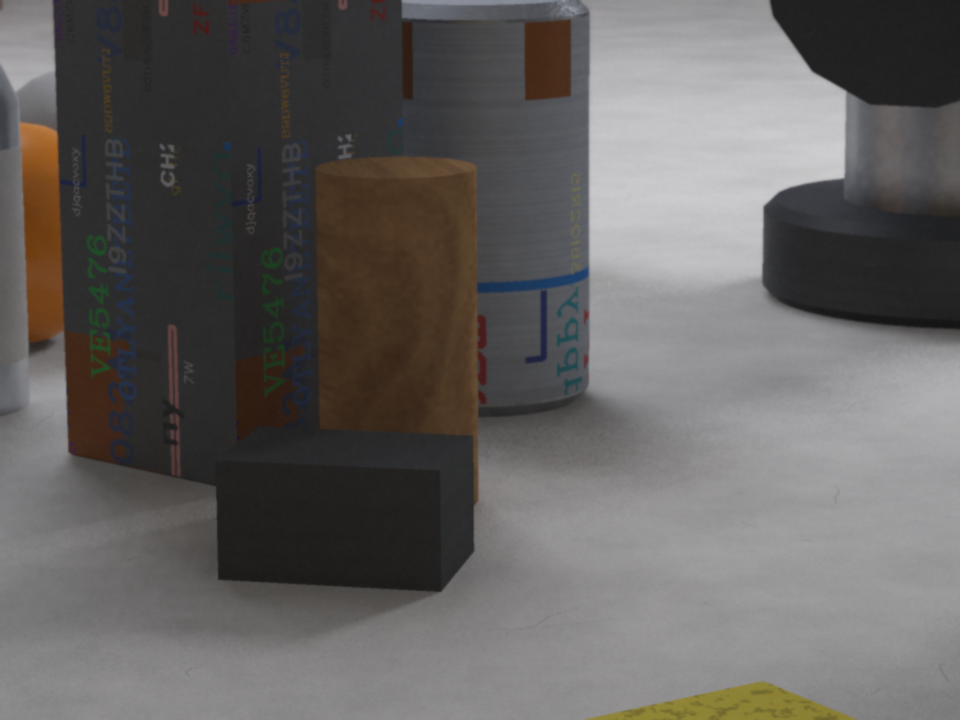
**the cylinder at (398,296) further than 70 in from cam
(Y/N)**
N

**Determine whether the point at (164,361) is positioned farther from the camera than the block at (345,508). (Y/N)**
Y

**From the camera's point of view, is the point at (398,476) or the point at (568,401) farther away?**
The point at (568,401)

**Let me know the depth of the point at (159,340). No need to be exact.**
31 in

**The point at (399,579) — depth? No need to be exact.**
27 in

